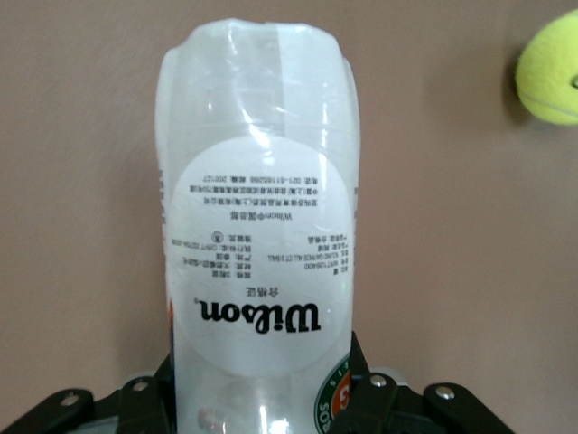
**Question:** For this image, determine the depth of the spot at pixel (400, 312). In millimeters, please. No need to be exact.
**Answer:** 243 millimeters

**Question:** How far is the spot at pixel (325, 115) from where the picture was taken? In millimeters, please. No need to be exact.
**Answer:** 112 millimeters

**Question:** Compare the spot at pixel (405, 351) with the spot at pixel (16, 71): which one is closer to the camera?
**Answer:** the spot at pixel (16, 71)

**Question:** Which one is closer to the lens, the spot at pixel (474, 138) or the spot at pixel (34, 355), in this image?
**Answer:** the spot at pixel (34, 355)

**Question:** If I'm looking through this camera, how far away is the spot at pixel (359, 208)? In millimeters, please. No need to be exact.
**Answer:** 226 millimeters

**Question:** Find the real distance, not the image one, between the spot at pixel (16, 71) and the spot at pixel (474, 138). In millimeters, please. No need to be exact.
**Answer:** 273 millimeters

